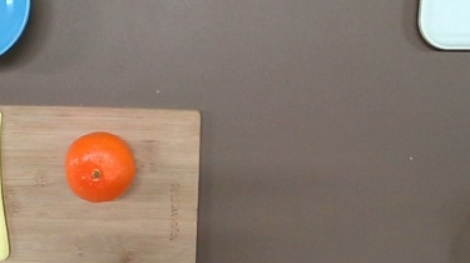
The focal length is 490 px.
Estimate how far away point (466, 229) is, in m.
0.585
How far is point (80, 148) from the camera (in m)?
0.508
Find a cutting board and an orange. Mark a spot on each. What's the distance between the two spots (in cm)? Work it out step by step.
Cutting board: pixel (123, 252), depth ≈ 57.0 cm
Orange: pixel (102, 168), depth ≈ 49.9 cm
Difference across the image ≈ 10.3 cm
Depth difference = 57.0 - 49.9 = 7.1 cm
Total distance = sqrt(difference across the image^2 + depth difference^2) = sqrt(10.3^2 + 7.1^2) = 12.5 cm
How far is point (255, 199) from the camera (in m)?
0.575
